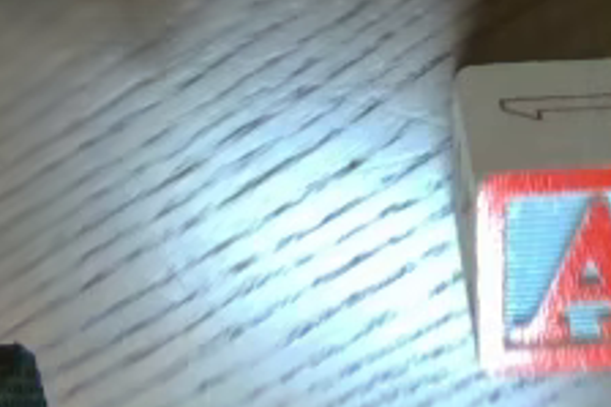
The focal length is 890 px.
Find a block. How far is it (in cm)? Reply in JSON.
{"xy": [595, 173], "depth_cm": 10.0}
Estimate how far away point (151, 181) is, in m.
0.131
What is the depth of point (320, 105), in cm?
12.7
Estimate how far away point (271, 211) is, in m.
0.134
